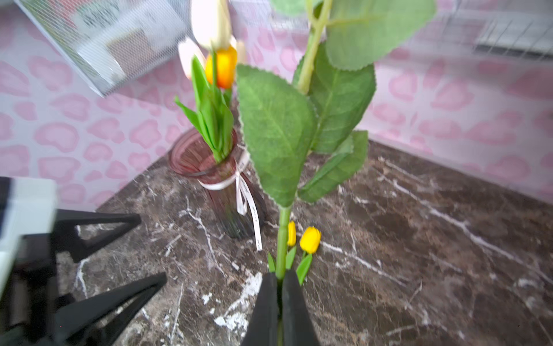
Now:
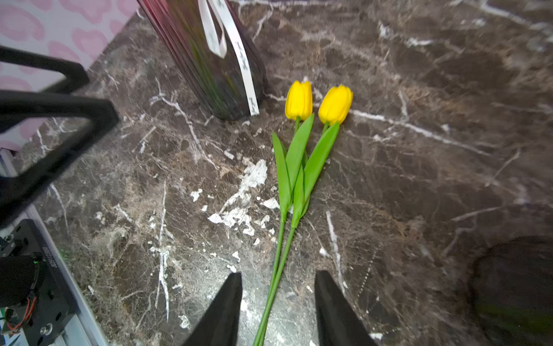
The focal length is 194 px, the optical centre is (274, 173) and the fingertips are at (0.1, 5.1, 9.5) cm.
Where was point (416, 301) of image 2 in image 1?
out of view
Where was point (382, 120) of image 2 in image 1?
[340, 252]
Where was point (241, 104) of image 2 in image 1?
[248, 231]
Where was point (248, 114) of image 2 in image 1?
[252, 236]
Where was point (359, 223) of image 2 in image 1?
[326, 332]
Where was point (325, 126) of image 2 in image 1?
[304, 252]
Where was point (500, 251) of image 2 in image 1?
out of view
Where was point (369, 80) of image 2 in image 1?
[332, 221]
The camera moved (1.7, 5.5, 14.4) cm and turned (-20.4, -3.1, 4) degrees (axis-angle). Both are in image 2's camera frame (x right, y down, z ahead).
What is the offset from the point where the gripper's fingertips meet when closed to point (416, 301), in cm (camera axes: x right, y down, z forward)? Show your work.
Same point in image 1: out of view, so can't triangulate
Depth by eye ≈ 18.6 cm
Right of the camera ≈ 13.7 cm
Down from the camera ≈ 11.5 cm
From the fingertips = (right, down, depth) - fingertips = (13.7, 11.5, 18.6) - (0.1, 5.1, 9.5) = (13.6, 6.4, 9.1) cm
Would closing now pinch that exact spot? no
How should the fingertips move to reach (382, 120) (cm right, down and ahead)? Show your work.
Same point in image 1: (340, 252)
Lens distortion: small, but non-square pixels can throw off triangulation
Depth by eye ≈ 24.0 cm
Right of the camera ≈ 13.4 cm
Down from the camera ≈ -6.1 cm
From the fingertips = (right, down, depth) - fingertips = (13.4, -6.1, 24.0) - (0.1, 5.1, 9.5) = (13.3, -11.2, 14.5) cm
Would closing now pinch that exact spot? no
